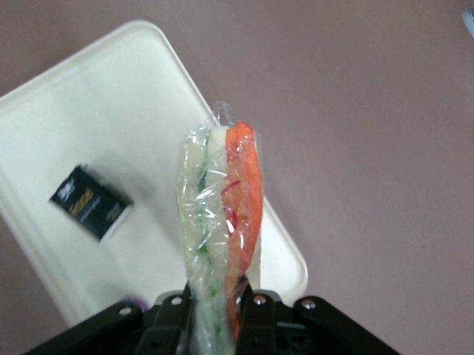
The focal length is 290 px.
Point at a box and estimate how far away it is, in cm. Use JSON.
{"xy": [89, 203], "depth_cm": 30.5}
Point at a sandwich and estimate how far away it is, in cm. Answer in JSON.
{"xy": [221, 236], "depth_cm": 13.6}
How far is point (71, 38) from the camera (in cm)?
34.2
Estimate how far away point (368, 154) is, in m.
0.352
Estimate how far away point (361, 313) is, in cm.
34.9
